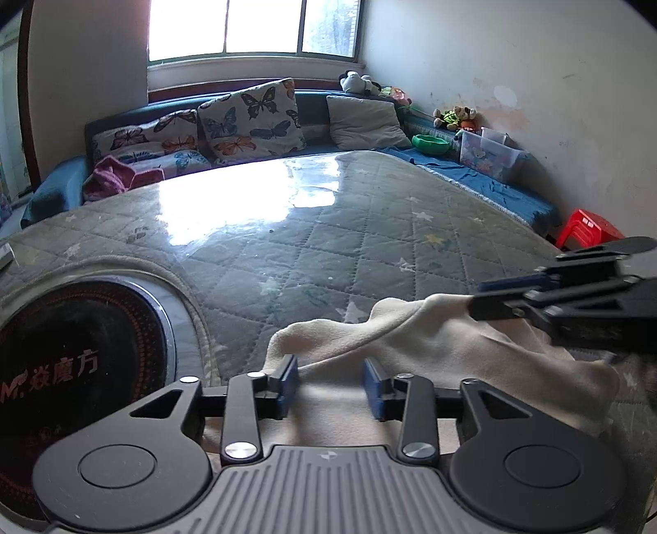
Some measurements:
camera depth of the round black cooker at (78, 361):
16.8 centimeters
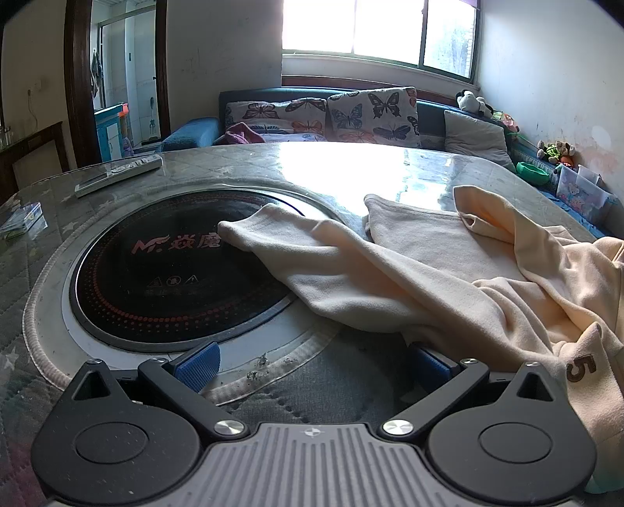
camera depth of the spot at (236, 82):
154.9 centimeters
